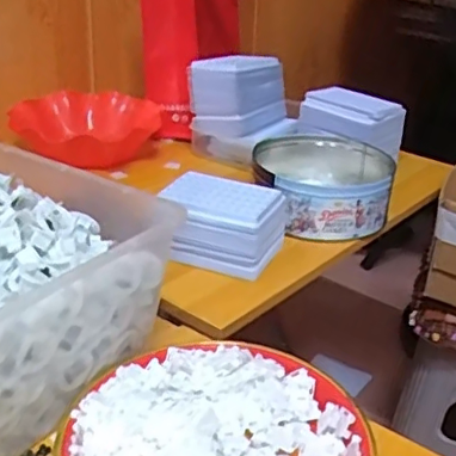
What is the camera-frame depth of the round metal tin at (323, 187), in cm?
88.1
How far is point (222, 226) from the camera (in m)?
0.718
